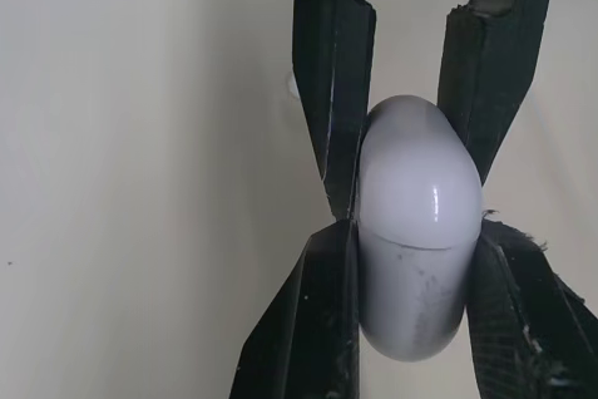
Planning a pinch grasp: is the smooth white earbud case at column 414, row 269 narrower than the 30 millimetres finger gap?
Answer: yes
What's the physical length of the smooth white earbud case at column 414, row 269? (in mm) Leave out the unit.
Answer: 47
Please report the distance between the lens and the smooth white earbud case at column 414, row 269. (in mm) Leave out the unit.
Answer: 75
